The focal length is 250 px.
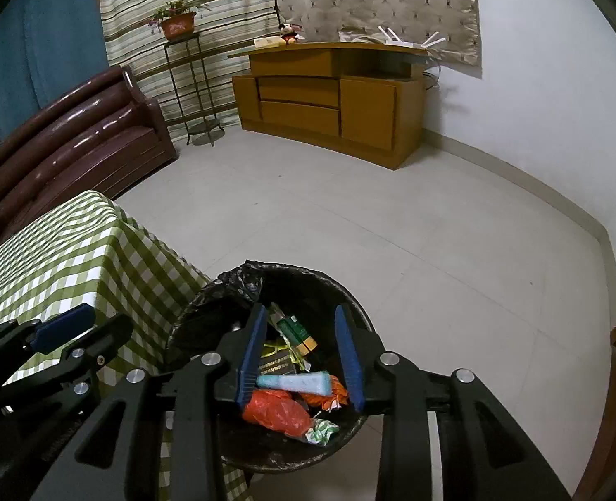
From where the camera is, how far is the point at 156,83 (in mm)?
1534

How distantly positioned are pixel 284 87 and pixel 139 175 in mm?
1164

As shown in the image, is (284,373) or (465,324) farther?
(465,324)

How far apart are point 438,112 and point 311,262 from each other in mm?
1268

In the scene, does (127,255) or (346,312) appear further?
(127,255)

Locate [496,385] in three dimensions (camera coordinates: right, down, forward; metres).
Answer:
(0.555, 0.394, 0.513)

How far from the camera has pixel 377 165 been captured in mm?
1312

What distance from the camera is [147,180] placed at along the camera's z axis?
4.940 feet

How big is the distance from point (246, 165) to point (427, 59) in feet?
4.218

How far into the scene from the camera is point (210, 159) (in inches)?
61.38

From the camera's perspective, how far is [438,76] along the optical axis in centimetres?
109.8

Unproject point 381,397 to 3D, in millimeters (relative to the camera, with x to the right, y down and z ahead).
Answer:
(21, 43, 63)

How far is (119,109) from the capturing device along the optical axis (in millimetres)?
1448

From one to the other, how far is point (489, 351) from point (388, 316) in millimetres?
362

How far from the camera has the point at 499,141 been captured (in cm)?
111.0

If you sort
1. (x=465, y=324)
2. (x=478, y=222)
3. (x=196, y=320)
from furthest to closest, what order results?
(x=478, y=222) > (x=465, y=324) > (x=196, y=320)

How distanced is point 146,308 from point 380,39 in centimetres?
169.2

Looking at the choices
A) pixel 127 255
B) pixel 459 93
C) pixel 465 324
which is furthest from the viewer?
pixel 459 93

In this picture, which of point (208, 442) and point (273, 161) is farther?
point (273, 161)

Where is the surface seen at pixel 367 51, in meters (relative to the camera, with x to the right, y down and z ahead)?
(0.343, -1.118, 1.081)

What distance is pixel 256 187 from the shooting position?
4.124ft

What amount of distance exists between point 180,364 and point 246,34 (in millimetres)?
2293

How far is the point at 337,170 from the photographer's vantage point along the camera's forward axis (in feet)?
4.247
